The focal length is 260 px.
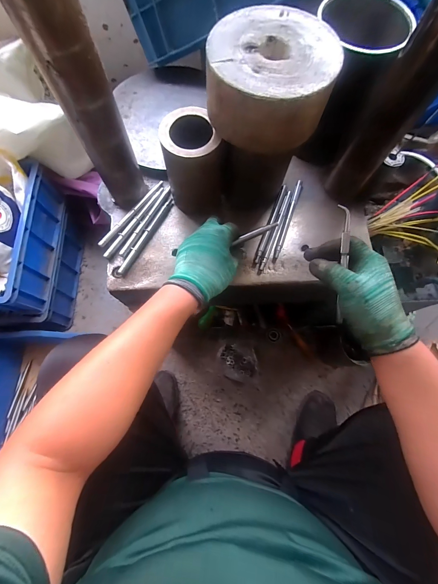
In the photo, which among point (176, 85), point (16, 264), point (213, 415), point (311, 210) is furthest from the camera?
point (213, 415)

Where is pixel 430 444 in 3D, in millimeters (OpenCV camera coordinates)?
(229, 167, 284)

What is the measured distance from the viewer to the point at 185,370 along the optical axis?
81.1 cm

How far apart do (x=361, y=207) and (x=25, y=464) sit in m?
0.60

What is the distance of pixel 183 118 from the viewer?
1.200 ft

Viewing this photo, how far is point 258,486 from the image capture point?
1.192 feet

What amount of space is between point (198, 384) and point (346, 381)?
0.46 meters

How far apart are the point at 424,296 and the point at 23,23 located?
83.8 cm

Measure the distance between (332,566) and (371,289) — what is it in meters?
0.27

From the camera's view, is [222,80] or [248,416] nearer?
[222,80]

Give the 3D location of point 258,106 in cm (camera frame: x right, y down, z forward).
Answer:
(4.1, -19.1, 27.0)

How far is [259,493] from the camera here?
1.136 ft

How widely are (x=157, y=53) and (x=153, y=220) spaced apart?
0.34m

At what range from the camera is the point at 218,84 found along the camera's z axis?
27.9cm

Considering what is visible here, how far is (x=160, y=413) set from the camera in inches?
16.86

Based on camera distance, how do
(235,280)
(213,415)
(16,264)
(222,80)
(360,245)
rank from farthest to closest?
(213,415) > (16,264) > (235,280) > (360,245) > (222,80)

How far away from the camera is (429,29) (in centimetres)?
26.7

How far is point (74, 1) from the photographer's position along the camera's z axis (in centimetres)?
23.2

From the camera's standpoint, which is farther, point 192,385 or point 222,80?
point 192,385

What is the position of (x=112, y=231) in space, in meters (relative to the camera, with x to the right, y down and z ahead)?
(-0.184, -0.104, 0.446)

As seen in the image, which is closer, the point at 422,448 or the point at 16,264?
the point at 422,448

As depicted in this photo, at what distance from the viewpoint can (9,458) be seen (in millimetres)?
252

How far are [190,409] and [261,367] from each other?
252mm
